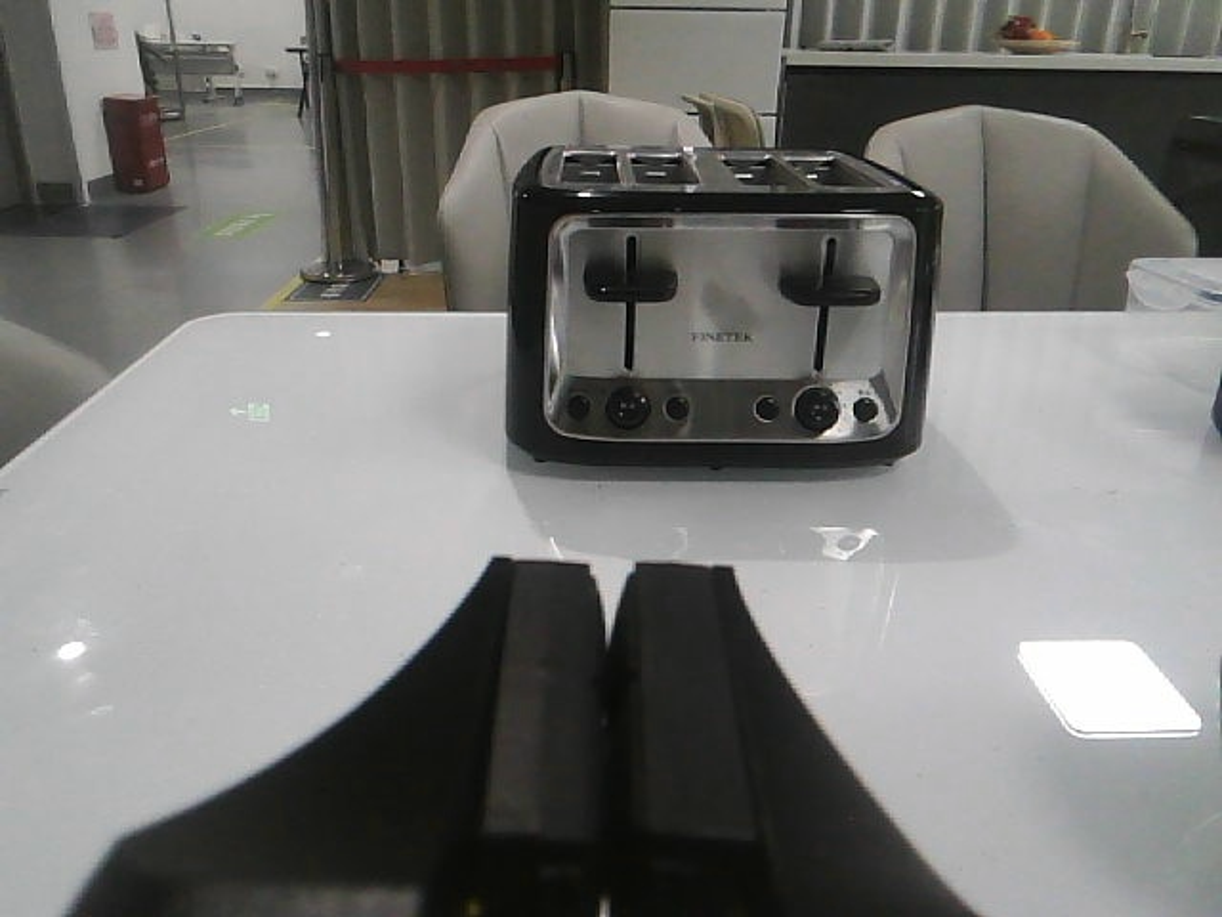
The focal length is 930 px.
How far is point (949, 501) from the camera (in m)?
0.559
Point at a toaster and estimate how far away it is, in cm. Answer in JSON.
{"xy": [722, 302], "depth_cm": 54.7}
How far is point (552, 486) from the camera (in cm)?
57.1
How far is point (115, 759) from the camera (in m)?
0.358
